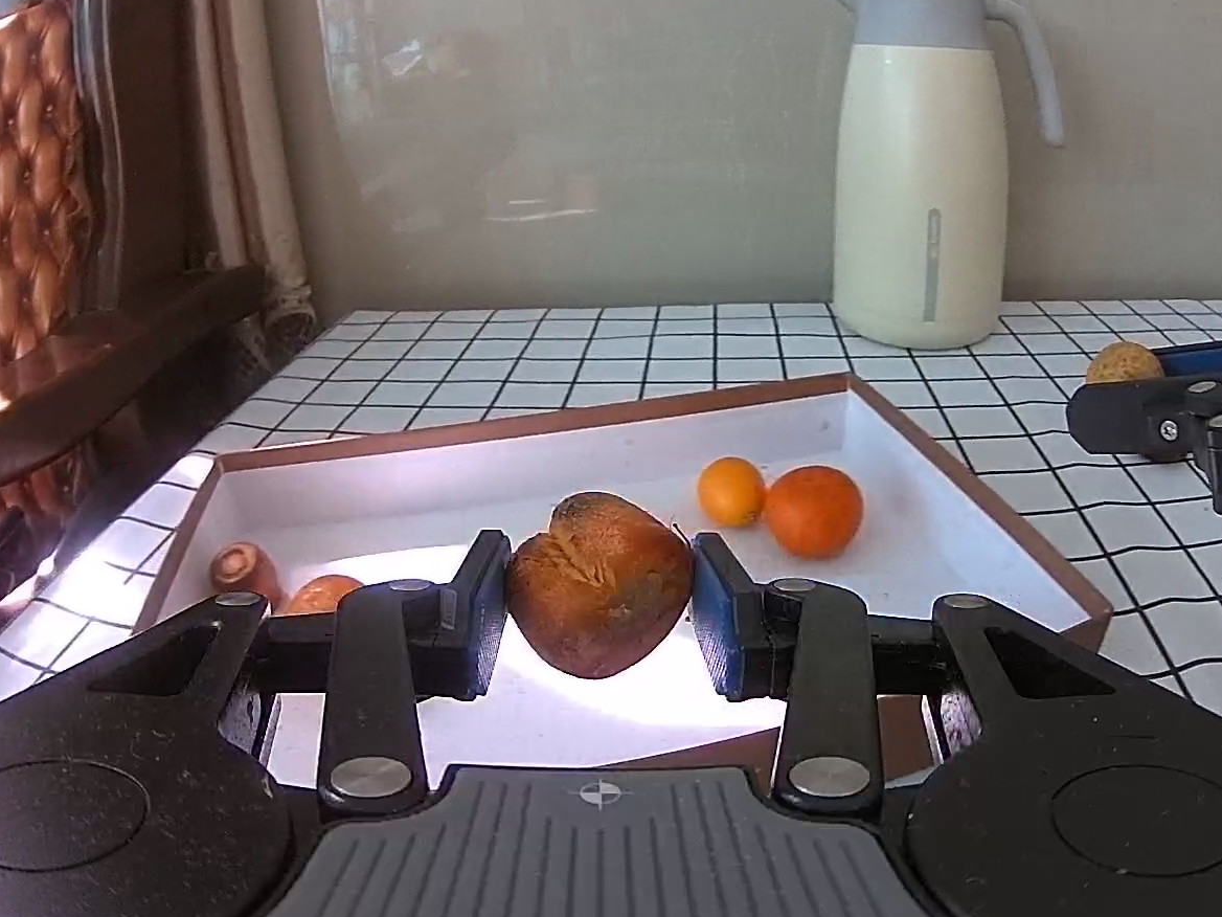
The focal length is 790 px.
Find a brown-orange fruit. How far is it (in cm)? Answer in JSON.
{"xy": [598, 587], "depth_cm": 13.3}
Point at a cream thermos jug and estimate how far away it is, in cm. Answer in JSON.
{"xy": [924, 148], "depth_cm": 48.6}
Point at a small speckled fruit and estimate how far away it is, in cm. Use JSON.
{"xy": [1122, 360], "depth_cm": 18.5}
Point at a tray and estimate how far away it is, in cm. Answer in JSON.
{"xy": [383, 507], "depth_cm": 37.7}
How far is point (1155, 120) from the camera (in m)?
0.559
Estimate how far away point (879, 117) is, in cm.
49.5
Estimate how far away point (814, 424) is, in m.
0.406
